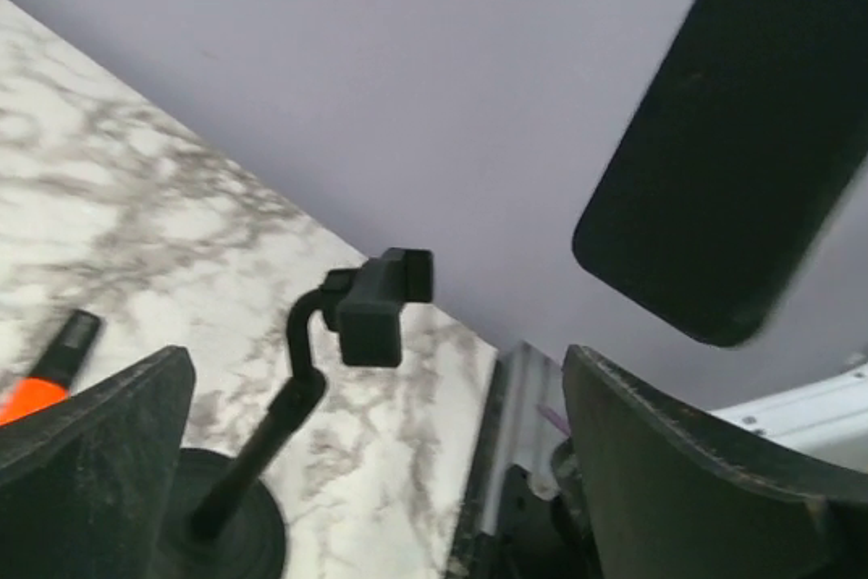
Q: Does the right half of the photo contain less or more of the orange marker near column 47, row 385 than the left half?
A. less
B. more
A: A. less
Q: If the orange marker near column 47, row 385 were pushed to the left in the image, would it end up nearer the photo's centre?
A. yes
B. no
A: B. no
